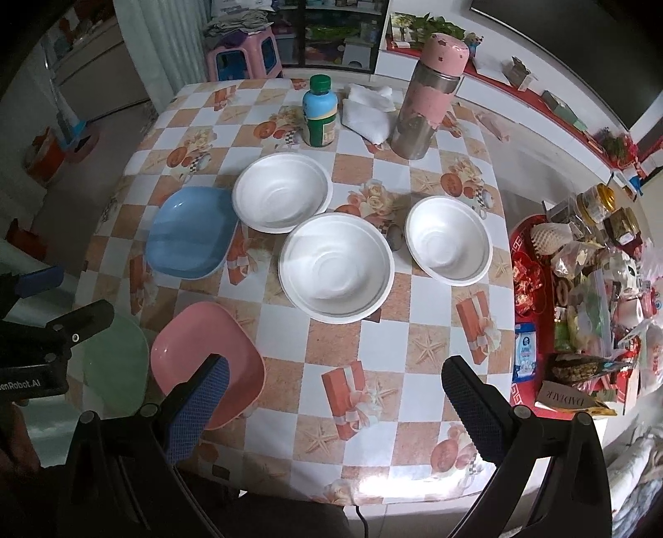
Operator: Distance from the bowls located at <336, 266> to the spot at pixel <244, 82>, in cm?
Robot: 50.4 centimeters.
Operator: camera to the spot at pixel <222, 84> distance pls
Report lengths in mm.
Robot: 425 millimeters.
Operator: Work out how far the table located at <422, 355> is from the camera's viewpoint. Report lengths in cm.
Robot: 30.4 centimeters.
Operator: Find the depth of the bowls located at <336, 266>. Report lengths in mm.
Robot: 326 millimeters.
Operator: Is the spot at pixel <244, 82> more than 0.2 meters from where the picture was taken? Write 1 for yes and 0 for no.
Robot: 1
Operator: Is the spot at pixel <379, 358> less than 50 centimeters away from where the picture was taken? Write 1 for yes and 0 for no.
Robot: 1
